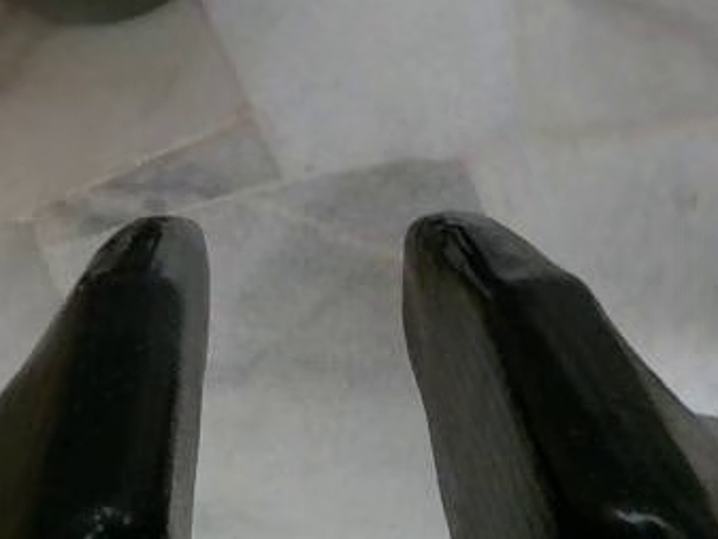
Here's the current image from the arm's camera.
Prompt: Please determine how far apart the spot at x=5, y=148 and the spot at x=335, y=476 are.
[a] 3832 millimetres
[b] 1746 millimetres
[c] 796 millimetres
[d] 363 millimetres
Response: d

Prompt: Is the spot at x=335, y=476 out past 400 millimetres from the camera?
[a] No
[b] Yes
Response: b

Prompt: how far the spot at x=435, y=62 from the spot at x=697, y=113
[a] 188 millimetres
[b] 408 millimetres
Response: a

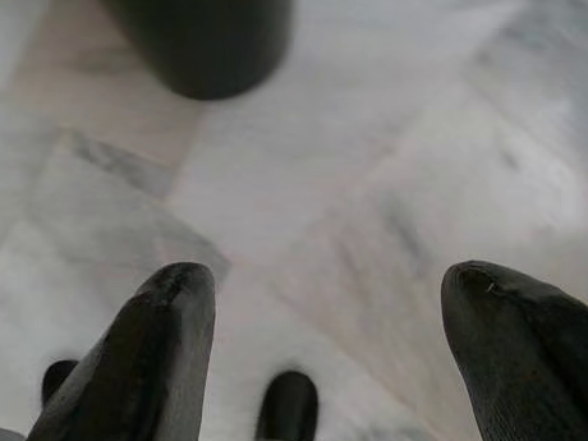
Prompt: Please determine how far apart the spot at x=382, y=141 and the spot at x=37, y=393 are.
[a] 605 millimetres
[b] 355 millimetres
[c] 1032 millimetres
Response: a

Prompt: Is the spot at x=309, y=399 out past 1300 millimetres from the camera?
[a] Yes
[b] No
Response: b

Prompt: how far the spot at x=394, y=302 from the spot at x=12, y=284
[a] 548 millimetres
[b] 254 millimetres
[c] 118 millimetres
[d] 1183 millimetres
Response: a

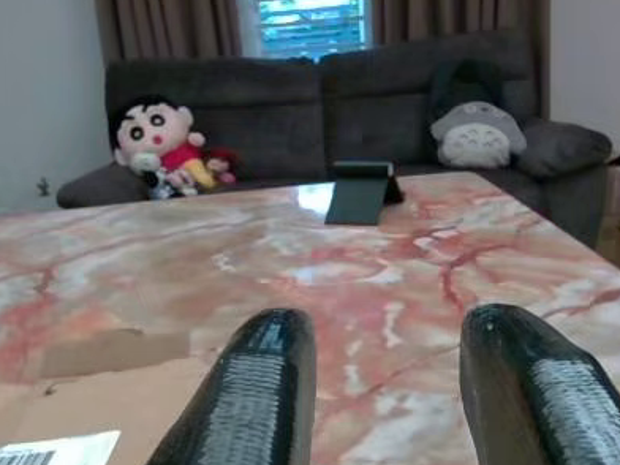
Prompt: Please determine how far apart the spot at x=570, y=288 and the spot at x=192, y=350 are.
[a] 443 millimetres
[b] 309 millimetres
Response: b

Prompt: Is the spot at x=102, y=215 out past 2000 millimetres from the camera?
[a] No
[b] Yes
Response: a

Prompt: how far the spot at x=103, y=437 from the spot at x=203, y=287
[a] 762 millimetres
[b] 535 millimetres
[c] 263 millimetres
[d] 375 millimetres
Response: c

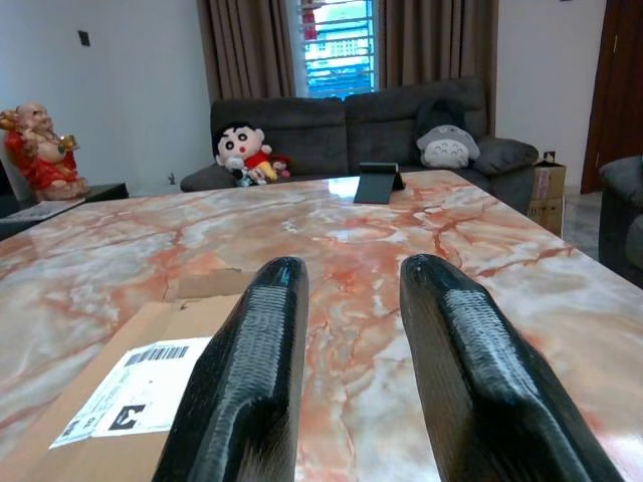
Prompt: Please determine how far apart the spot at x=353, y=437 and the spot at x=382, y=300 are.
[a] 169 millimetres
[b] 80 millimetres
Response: a

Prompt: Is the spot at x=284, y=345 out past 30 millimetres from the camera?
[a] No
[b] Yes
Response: b

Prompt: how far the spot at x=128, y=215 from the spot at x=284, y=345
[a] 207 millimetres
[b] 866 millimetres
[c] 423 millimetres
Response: b

